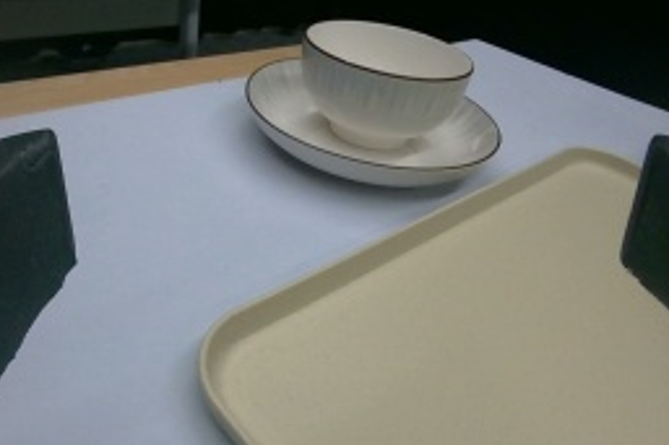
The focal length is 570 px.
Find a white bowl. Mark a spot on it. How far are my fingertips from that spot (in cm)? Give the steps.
Where the fingertips would meet: pixel (332, 152), depth ≈ 10.8 cm
White bowl: pixel (396, 79), depth ≈ 33.4 cm
Forward = object depth − fingertip depth = 33.4 − 10.8 = 22.6 cm
Right of the fingertips ≈ 4.8 cm
Down from the fingertips ≈ -5.3 cm
Distance = √(forward² + right² + down²) = √(22.6² + 4.8² + (-5.3)²) = 23.7 cm
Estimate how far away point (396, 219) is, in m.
0.338
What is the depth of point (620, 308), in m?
0.294
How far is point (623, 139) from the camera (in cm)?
51.3
